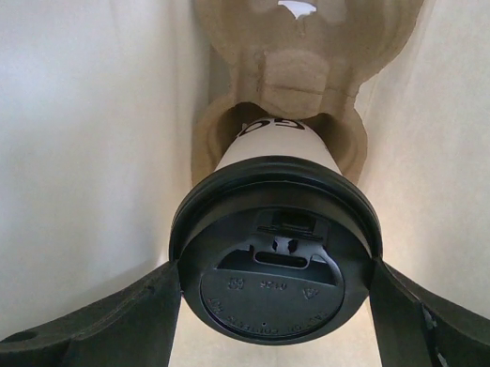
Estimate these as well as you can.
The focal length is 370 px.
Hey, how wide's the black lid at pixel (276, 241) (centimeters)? 8.1 cm
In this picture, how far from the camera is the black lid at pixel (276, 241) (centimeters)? 12.6 cm
